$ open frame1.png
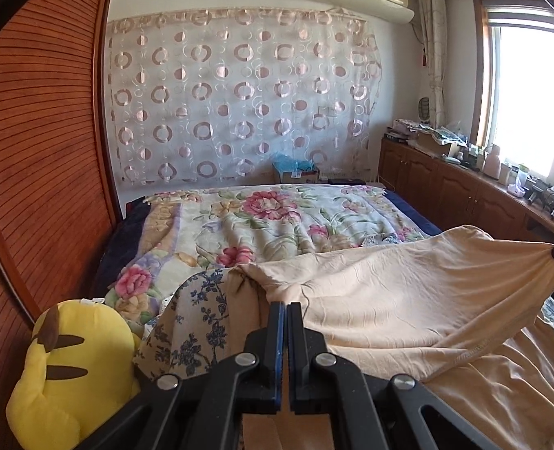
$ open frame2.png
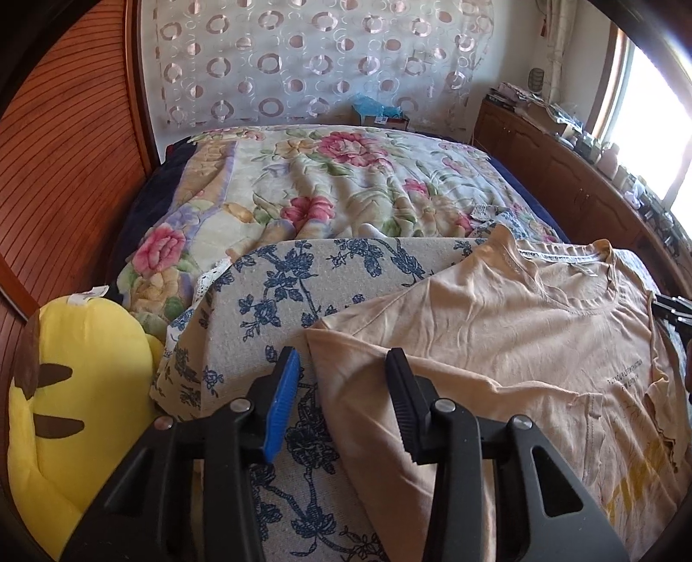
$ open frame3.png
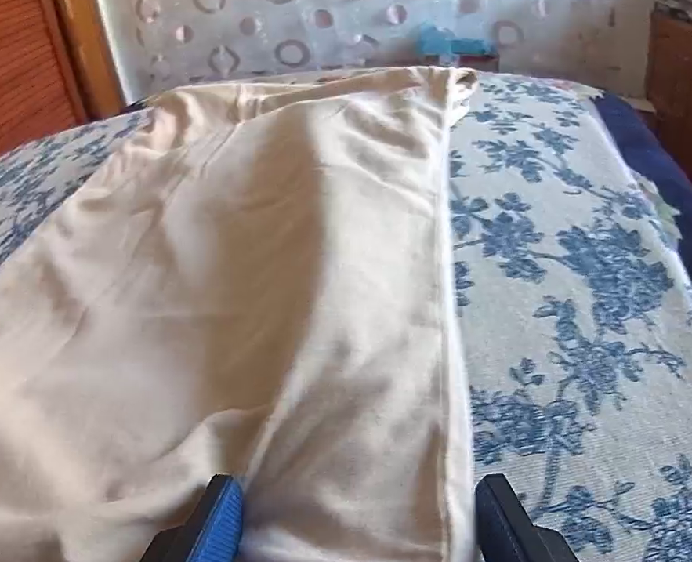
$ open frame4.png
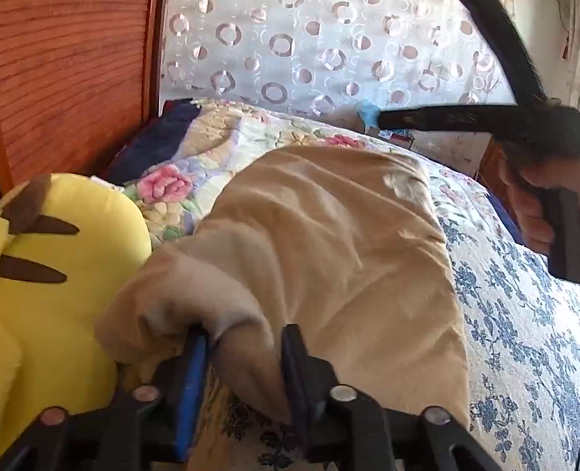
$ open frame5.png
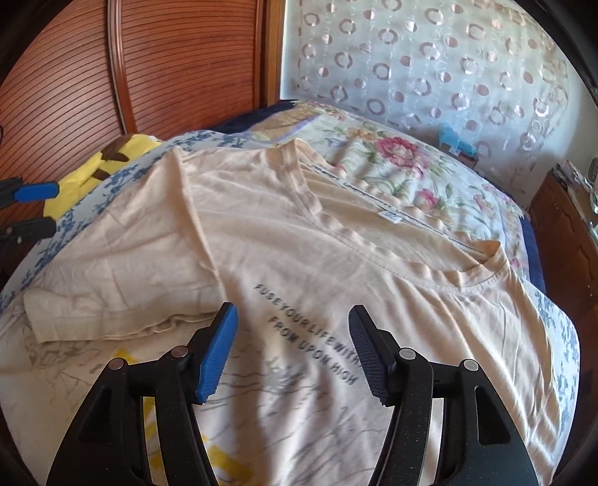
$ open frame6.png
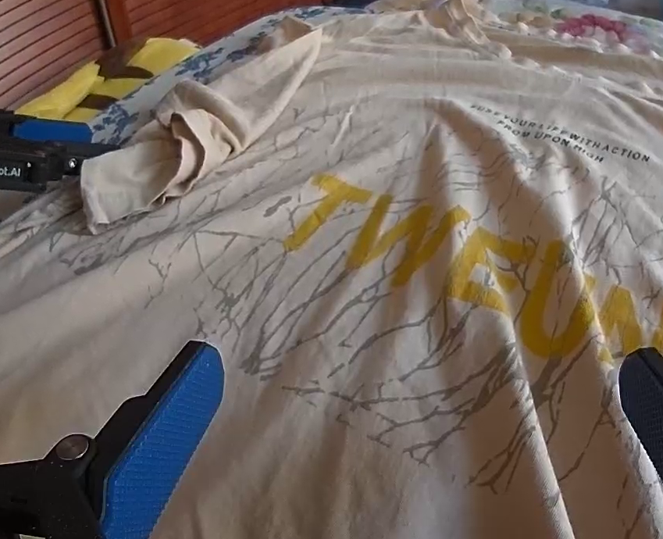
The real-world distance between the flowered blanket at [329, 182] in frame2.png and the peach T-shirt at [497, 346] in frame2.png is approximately 2.2 feet.
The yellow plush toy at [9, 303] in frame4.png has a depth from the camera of 0.6 feet.
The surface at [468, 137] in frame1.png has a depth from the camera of 5.0 feet.
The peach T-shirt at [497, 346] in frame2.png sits 0.4 feet from the camera.
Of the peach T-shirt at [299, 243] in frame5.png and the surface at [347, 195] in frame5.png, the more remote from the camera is the surface at [347, 195] in frame5.png.
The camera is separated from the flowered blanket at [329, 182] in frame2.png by 2.3 feet.
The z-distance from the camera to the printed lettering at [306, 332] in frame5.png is 0.4 feet.
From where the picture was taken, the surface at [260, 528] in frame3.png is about 0.3 feet away.
